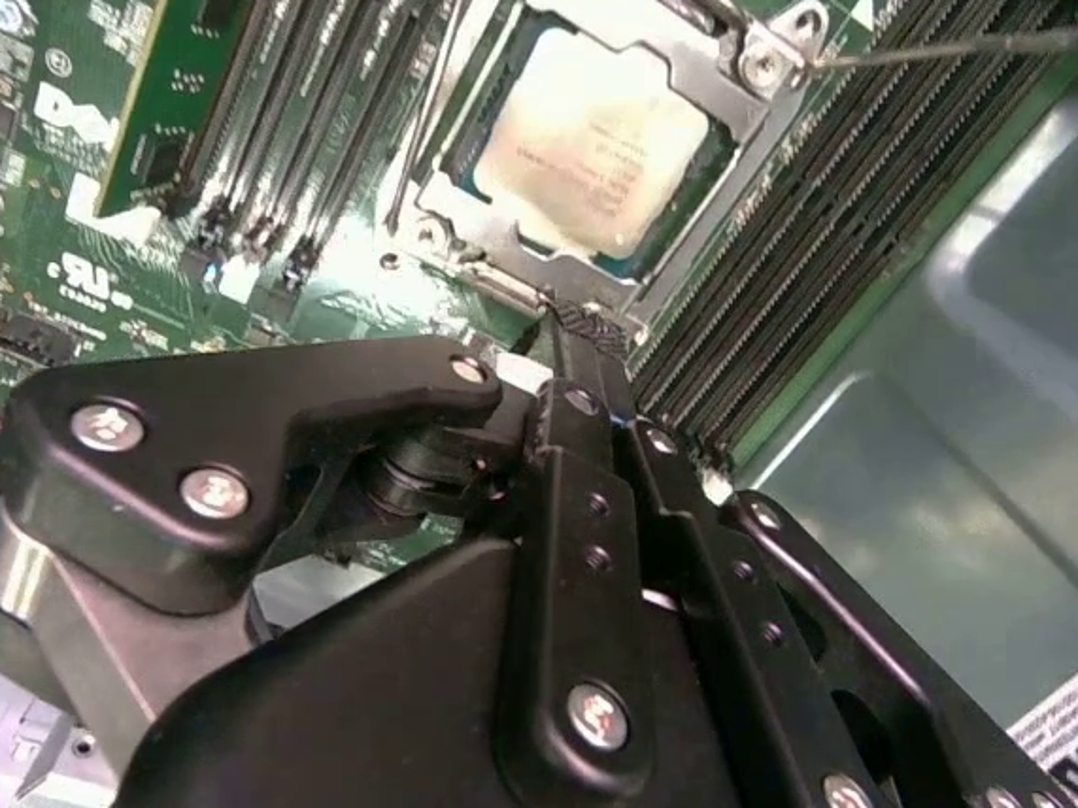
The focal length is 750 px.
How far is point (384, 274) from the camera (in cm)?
18.8
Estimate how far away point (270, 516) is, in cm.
7.0
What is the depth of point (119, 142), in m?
0.137
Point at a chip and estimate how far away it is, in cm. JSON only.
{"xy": [588, 153], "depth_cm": 16.8}
